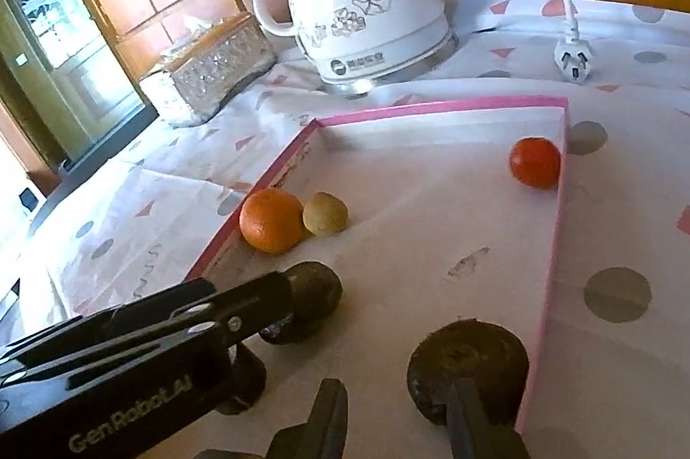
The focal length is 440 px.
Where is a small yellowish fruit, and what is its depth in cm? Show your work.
Pixel: (324, 213)
Opposite edges: (310, 232), (341, 199)
Size in pixels = √((341 - 310)² + (232 - 199)²) = 45 px
Physical size ≈ 2.5 cm
Distance from the camera = focal length · physical size / size in pixels = 440 · 2.5 / 45 = 24.4 cm
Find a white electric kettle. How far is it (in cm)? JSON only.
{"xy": [367, 3], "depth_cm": 33.0}
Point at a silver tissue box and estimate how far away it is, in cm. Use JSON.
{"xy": [209, 71], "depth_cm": 50.5}
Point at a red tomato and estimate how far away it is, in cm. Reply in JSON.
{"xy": [533, 161], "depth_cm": 21.0}
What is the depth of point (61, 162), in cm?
289.5
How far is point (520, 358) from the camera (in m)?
0.143
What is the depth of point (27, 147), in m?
1.744
